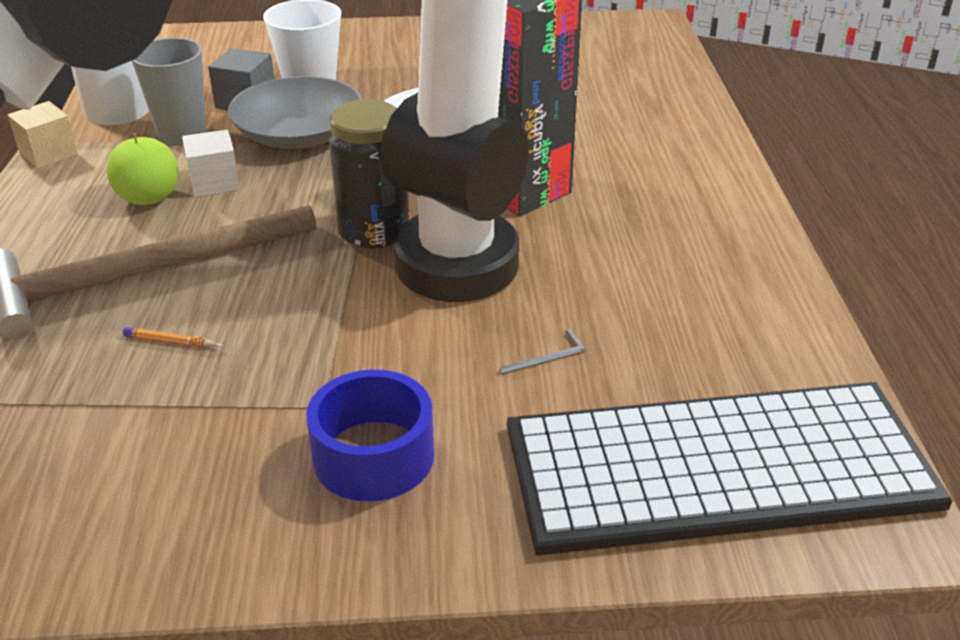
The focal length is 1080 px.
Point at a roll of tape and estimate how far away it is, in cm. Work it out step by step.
Position in the image: (371, 463)
Opposite edges: (364, 370), (378, 500)
Apparent span = √((378 - 364)² + (500 - 370)²) = 131 px
Physical span ≈ 10.1 cm
Distance = focal length × physical span / apparent span = 1080 × 10.1 / 131 = 83.3 cm
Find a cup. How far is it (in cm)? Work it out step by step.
Position in the image: (305, 43)
Opposite edges: (270, 37), (338, 40)
Apparent span = √((338 - 270)² + (40 - 37)²) = 68 px
Physical span ≈ 7.9 cm
Distance = focal length × physical span / apparent span = 1080 × 7.9 / 68 = 125.5 cm
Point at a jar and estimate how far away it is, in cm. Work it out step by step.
Position in the image: (363, 175)
Opposite edges: (361, 99), (376, 247)
Apparent span = √((376 - 361)² + (247 - 99)²) = 149 px
Physical span ≈ 13.9 cm
Distance = focal length × physical span / apparent span = 1080 × 13.9 / 149 = 100.8 cm
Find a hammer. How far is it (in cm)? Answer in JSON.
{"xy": [134, 263], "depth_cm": 99.1}
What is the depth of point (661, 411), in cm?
83.3
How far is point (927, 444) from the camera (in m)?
2.038
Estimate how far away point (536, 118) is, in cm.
103.2
